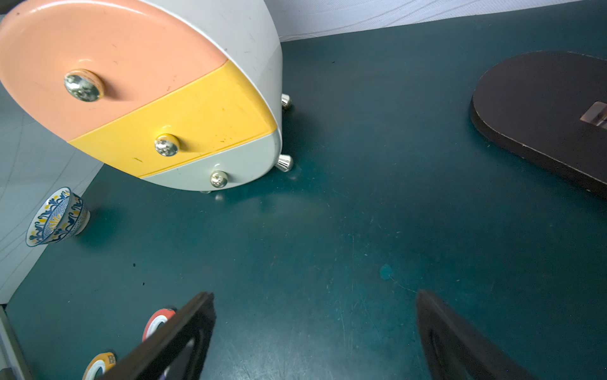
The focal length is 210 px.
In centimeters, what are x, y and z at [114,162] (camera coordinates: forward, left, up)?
(24.7, 22.3, 2.6)

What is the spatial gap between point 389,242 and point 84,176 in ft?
2.591

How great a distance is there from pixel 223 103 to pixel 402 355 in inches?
10.65

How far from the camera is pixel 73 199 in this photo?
0.453 metres

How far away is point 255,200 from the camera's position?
336mm

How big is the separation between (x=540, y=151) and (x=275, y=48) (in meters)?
0.289

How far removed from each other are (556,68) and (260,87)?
0.326 metres

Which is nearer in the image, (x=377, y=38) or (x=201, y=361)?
(x=201, y=361)

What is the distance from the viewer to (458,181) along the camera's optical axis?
242 millimetres

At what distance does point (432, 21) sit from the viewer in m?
0.364

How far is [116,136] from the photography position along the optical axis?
21.5cm

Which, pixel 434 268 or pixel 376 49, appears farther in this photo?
pixel 376 49

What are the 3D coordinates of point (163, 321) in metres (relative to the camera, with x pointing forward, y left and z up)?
(0.300, 0.202, -0.177)

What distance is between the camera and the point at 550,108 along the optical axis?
222 mm

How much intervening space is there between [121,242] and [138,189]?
0.362ft

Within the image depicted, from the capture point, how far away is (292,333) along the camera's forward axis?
23.8 centimetres

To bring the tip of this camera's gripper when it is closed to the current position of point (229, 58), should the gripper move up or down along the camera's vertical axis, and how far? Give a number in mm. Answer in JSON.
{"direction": "up", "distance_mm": 144}

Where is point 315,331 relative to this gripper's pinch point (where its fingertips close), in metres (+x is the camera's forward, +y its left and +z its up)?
(0.136, -0.005, -0.094)

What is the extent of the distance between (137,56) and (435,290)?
12.39 inches

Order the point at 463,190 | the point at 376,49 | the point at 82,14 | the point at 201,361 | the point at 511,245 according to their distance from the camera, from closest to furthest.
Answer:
the point at 201,361 < the point at 82,14 < the point at 511,245 < the point at 463,190 < the point at 376,49

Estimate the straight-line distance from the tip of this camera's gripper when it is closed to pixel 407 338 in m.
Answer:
0.162

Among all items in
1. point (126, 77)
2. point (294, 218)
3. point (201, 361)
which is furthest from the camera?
point (294, 218)

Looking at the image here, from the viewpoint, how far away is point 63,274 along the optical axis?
43.2 cm

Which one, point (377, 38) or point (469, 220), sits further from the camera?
point (377, 38)

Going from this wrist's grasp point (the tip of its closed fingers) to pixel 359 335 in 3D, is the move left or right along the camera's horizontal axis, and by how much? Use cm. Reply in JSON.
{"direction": "right", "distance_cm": 4.9}

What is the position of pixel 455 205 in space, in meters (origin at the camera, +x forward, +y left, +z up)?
(0.233, -0.163, -0.019)

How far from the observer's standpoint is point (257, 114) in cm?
20.3
